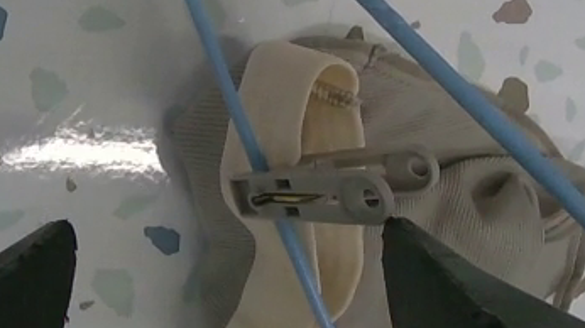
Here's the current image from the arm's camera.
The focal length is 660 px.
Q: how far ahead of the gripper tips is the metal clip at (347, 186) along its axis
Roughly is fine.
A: 1 cm
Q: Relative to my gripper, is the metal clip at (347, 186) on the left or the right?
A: right
